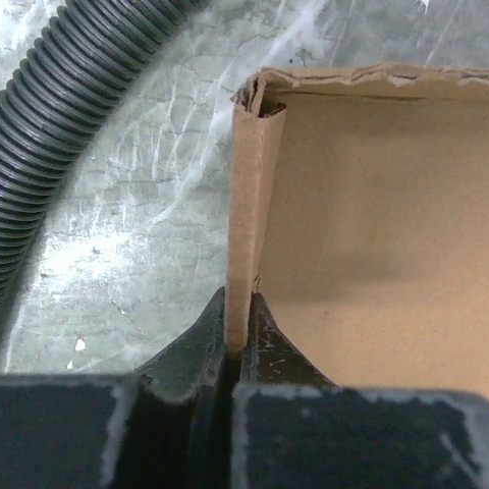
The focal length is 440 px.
how far is the black ribbed tube at (105, 35) away from the gripper tips
Round it.
Answer:
3 inches
